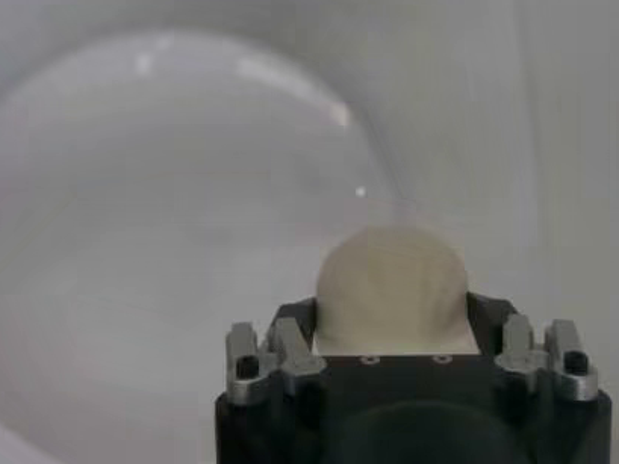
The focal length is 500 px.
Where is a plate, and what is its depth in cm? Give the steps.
Location: (112, 242)
Endpoints: (1, 417), (275, 54)
Size in the image = sqrt((275 - 1)**2 + (417 - 54)**2) = 455 px
Real size ~ 30.6 cm
Depth = focal length * real size / size in the image = 500 * 30.6 / 455 = 33.6 cm
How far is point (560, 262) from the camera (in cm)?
51.4
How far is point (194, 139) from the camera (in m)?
0.374
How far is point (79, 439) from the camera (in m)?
0.331
